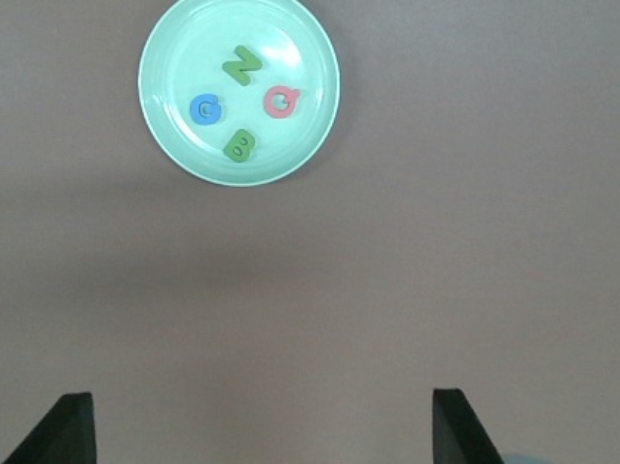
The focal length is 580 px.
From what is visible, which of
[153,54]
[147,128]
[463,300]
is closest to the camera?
[153,54]

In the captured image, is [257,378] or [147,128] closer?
[147,128]

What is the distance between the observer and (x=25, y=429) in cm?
68.1

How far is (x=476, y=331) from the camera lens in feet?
2.11

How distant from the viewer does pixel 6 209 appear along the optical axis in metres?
0.61

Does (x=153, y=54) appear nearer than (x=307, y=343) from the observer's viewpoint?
Yes

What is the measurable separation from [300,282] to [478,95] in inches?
10.66

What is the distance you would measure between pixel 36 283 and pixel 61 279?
0.097 ft

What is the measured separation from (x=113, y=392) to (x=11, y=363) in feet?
0.40

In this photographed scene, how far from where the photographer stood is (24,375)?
2.178 ft

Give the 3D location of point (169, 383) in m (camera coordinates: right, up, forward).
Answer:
(-0.160, -0.172, 0.664)

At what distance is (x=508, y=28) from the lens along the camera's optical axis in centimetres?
56.0

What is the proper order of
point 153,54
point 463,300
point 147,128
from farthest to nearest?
point 463,300 → point 147,128 → point 153,54

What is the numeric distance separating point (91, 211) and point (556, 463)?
601 mm

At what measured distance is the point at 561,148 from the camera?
0.59 metres

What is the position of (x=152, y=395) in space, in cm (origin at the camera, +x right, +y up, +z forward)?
(-18.1, -18.6, 66.8)

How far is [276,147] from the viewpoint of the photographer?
58.8 centimetres

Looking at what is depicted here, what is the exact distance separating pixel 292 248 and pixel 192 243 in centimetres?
10.9

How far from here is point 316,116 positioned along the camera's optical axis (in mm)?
576

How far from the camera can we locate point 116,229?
61.7 cm

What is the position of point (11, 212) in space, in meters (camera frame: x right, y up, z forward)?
(-0.323, 0.021, 0.613)

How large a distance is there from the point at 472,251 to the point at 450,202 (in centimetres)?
6.0
